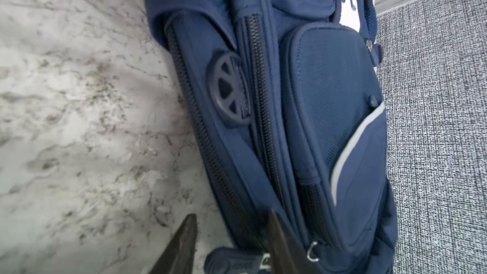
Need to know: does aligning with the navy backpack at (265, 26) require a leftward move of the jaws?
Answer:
nope
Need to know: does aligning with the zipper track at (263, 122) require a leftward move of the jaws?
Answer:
nope
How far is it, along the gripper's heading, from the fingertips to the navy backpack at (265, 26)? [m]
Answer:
0.040 meters in the pointing direction.
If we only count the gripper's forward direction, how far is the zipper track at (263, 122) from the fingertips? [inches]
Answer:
Close to 0.9 inches.
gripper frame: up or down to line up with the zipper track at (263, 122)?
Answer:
Go up.
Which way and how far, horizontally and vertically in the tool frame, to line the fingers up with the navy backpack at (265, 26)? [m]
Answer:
Move 0.014 meters right and 0.085 meters up.
